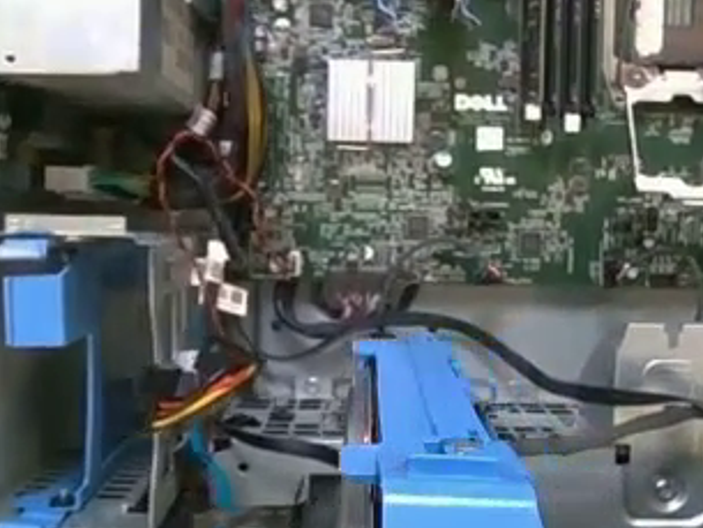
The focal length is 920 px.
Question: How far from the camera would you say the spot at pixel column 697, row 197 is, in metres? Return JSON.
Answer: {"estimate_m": 0.476}

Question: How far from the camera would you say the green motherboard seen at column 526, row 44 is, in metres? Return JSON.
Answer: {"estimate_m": 0.465}

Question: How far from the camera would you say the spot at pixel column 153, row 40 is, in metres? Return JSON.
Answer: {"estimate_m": 0.342}

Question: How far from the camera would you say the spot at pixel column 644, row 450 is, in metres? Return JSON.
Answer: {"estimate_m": 0.397}

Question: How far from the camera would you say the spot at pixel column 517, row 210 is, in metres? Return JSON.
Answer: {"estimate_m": 0.475}

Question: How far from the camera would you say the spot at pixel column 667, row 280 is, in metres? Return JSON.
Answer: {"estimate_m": 0.479}

